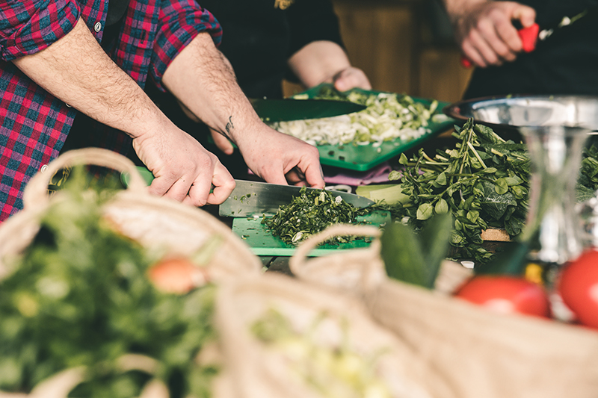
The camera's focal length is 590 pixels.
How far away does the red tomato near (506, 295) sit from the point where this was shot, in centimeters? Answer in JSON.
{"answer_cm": 43.7}

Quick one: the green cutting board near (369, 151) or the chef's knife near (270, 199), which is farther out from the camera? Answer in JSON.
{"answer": "green cutting board"}

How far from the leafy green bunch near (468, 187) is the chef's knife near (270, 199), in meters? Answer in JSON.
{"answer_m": 0.253}

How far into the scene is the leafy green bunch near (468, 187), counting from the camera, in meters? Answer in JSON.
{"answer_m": 0.694}

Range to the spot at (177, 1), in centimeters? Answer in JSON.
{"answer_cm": 88.4}

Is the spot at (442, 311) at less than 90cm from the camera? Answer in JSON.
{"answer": true}

